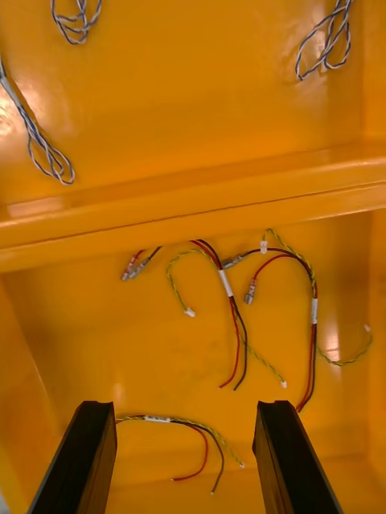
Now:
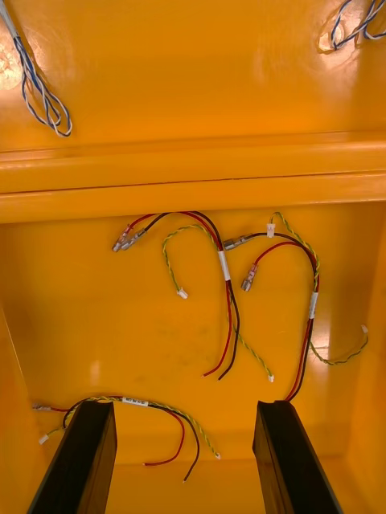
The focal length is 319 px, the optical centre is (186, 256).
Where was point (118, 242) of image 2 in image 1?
[126, 272]
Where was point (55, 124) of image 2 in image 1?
[59, 174]
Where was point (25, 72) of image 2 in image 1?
[29, 133]
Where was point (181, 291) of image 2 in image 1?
[188, 311]
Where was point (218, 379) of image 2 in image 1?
[233, 390]
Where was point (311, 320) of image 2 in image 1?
[315, 325]
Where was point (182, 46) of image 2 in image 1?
[164, 94]
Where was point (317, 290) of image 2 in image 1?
[316, 296]
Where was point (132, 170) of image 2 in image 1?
[130, 212]
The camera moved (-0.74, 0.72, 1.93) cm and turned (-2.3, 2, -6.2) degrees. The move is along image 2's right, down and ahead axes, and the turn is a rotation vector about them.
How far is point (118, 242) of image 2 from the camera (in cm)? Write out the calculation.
In image 1: (126, 272)
Lens distortion: small
Without the rotation = (126, 272) rotated by (2.3, -2, 6.2) degrees = (114, 252)
Disparity in y = 252 - 242 = 10 px
Pixels from centre = 252 - 256 = -4 px
Depth = (focal length * move down - pixels from centre * move ahead) / disparity = (319 * 0.72 - (-4) * 1.93) / 10 = (229.68 - (-7.72)) / 10 = 237.4 / 10 = 23.7 cm
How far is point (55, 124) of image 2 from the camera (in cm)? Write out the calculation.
In image 1: (59, 174)
Lens distortion: small
Without the rotation = (59, 174) rotated by (2.3, -2, 6.2) degrees = (55, 145)
Disparity in y = 145 - 124 = 21 px
Pixels from centre = 145 - 256 = -111 px
Depth = (focal length * move down - pixels from centre * move ahead) / disparity = (319 * 0.72 - (-111) * 1.93) / 21 = (229.68 - (-214.23)) / 21 = 443.91 / 21 = 21.1 cm
